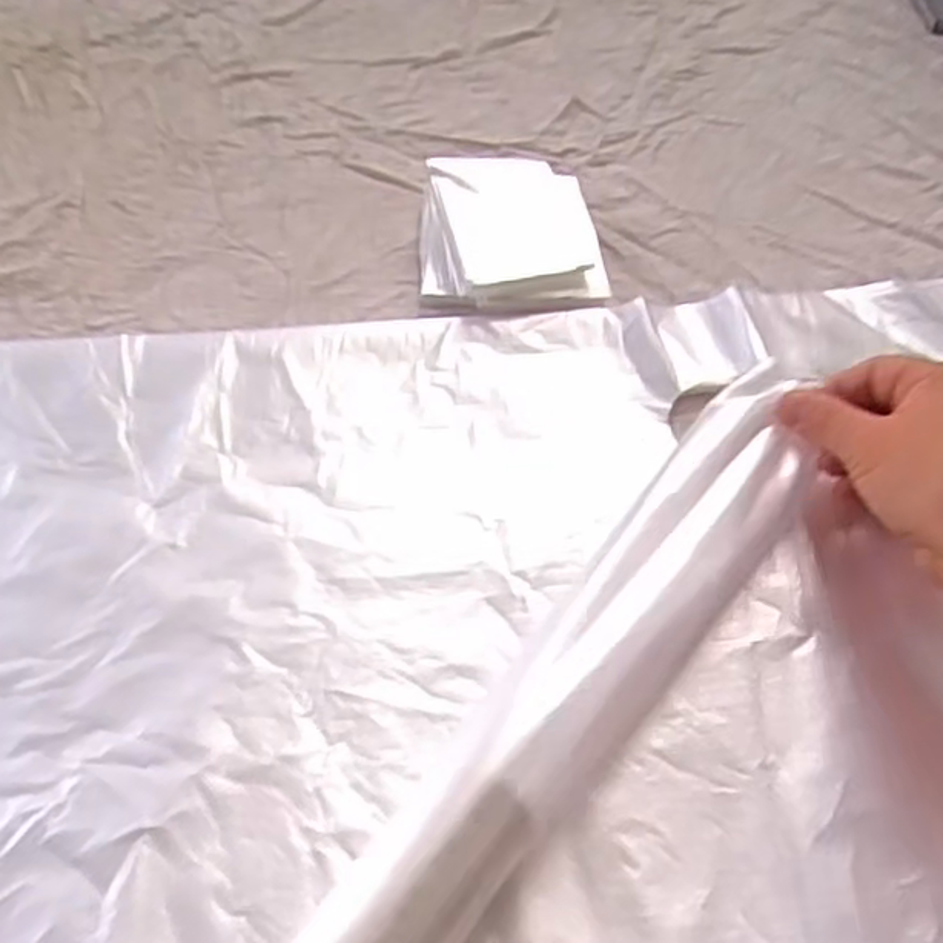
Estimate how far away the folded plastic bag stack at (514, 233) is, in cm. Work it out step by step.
Endpoints: (419, 240), (599, 242)
Actual span ≈ 9.1 cm
Apparent span = √((599 − 419)² + (242 − 240)²) = 180 px
Focal length ≈ 990 px
Depth = focal length × actual span / apparent span = 990 × 9.1 / 180 = 50.0 cm
